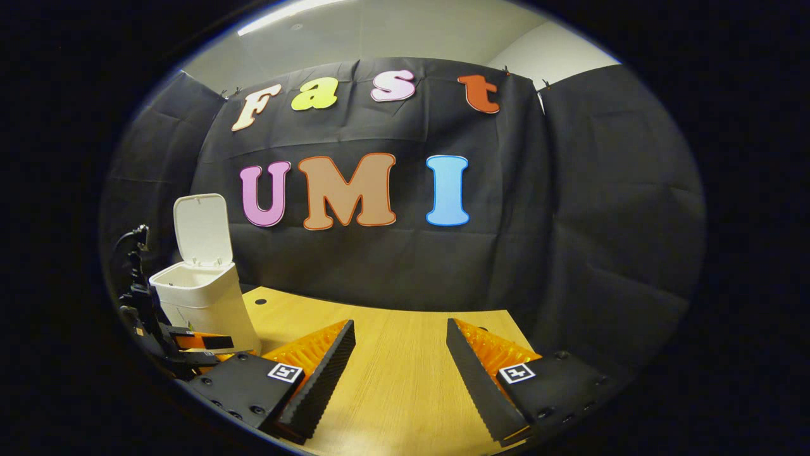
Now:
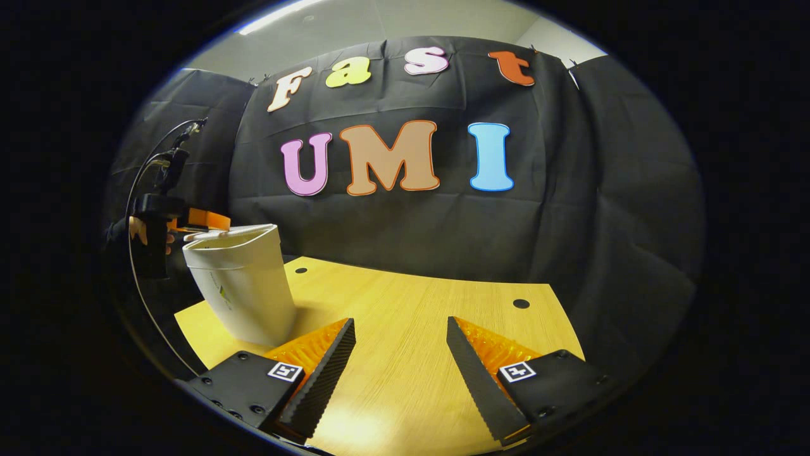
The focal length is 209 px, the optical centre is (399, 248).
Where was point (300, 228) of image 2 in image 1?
[257, 259]
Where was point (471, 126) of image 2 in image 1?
[429, 159]
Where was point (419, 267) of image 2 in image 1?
[376, 300]
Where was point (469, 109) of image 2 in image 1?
[429, 140]
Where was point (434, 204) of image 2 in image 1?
[390, 239]
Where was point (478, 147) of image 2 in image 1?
[435, 182]
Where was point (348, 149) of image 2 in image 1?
[306, 181]
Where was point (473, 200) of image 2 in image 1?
[428, 235]
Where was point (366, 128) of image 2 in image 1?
[324, 159]
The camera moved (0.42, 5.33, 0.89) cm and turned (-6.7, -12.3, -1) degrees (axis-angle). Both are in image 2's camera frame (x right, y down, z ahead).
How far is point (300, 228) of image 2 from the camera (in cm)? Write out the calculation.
In image 1: (257, 259)
Lens distortion: too large to triangulate
Depth by eye ≈ 89.5 cm
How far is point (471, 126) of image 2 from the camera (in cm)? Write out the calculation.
In image 1: (429, 159)
Lens distortion: too large to triangulate
Depth by eye ≈ 58.4 cm
